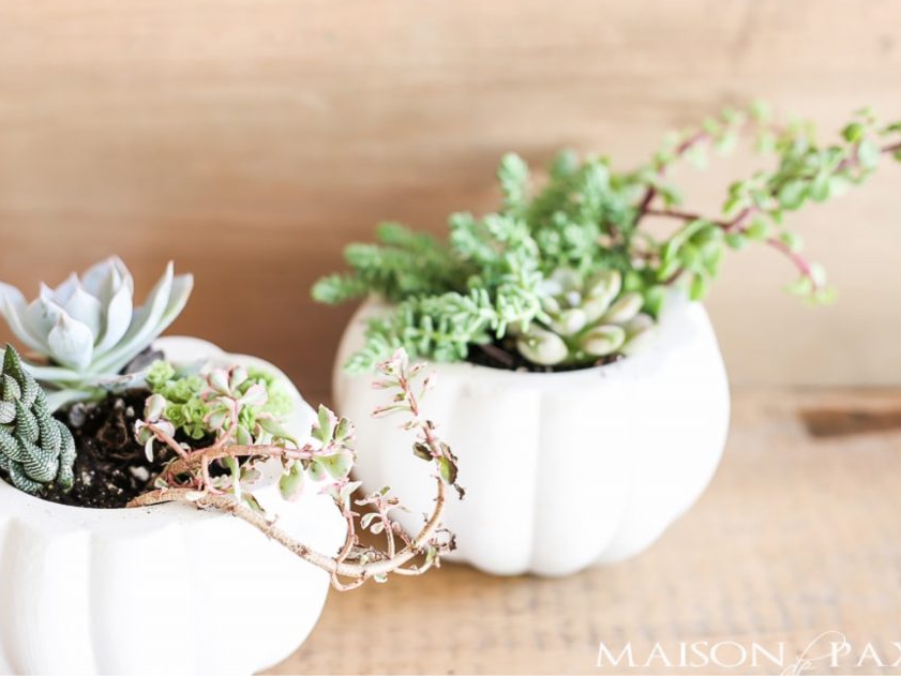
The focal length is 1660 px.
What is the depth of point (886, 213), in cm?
66.4
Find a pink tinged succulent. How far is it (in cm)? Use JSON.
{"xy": [84, 324], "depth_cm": 52.5}
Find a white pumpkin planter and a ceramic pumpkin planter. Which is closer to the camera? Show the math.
White pumpkin planter: at (111, 566), depth ~ 48.5 cm
Ceramic pumpkin planter: at (567, 448), depth ~ 54.8 cm
Compare the depths: 48.5 < 54.8
Closer to the camera: white pumpkin planter
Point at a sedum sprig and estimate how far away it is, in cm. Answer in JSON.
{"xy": [303, 468], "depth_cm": 48.7}
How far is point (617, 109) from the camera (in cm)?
64.1
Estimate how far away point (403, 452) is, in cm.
55.9
